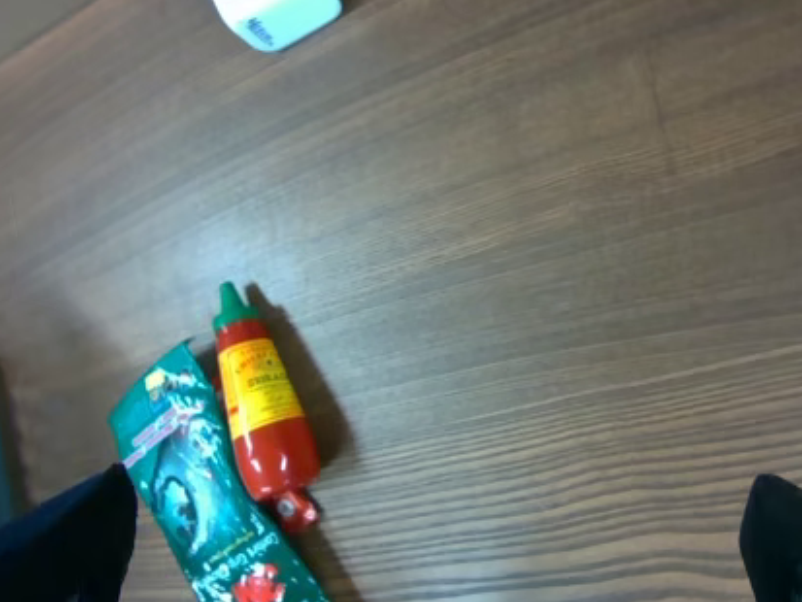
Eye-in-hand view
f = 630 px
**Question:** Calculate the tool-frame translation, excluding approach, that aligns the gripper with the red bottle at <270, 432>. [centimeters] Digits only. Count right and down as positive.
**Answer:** -13.1, 23.8

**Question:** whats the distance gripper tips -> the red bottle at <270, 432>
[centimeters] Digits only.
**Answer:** 41.6

